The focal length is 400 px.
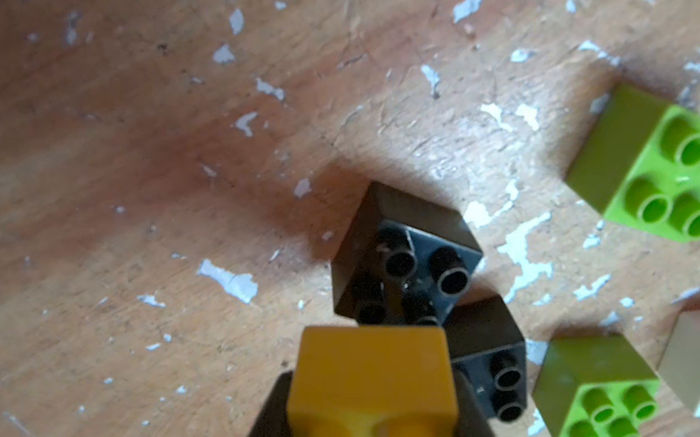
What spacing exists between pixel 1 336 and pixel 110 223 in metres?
0.053

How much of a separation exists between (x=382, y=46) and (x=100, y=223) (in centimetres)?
8.9

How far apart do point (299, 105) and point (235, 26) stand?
0.023 metres

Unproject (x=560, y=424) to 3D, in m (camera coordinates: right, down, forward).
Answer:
(0.078, 0.070, 0.153)

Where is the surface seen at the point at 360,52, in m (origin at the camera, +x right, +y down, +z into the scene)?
(0.003, -0.040, 0.096)

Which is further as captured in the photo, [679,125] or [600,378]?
[600,378]

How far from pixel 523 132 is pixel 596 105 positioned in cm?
2.2

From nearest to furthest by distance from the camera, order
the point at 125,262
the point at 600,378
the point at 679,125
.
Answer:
the point at 679,125, the point at 125,262, the point at 600,378

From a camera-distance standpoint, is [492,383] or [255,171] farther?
[492,383]

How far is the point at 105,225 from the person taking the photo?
0.376ft

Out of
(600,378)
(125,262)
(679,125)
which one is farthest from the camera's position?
(600,378)

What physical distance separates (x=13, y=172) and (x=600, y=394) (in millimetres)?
190

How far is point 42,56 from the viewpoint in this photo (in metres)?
0.091

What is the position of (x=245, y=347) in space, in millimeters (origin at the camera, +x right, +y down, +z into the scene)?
(-35, 40, 143)

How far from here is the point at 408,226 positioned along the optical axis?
0.341 ft

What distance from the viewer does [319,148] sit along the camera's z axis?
108 mm

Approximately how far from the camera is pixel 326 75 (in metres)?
0.099

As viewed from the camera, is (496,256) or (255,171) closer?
(255,171)

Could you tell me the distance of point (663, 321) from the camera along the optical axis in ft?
0.523

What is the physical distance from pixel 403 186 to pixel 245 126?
47 millimetres

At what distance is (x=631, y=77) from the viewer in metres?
0.106

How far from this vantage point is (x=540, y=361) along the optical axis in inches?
6.38

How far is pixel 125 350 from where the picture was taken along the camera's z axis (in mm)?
138
